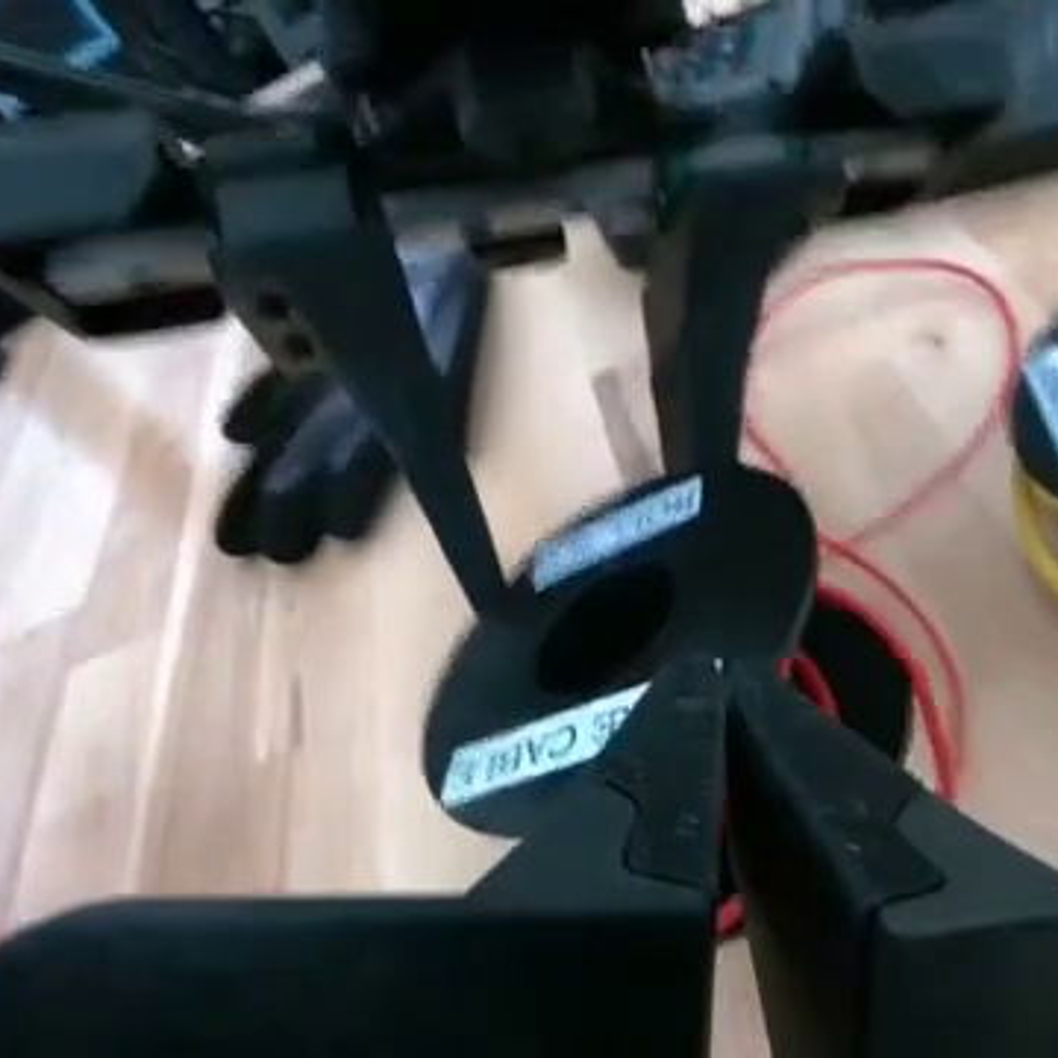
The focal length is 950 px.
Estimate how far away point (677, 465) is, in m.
0.183
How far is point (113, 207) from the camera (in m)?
0.145
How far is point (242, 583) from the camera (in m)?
0.340
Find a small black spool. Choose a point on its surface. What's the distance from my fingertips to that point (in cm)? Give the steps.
Where the fingertips would meet: pixel (725, 696), depth ≈ 10.9 cm
Small black spool: pixel (671, 583), depth ≈ 14.4 cm
Forward = object depth − fingertip depth = 14.4 − 10.9 = 3.5 cm
Right of the fingertips ≈ -0.5 cm
Down from the fingertips ≈ -1.1 cm
Distance = √(forward² + right² + down²) = √(3.5² + (-0.5)² + (-1.1)²) = 3.7 cm
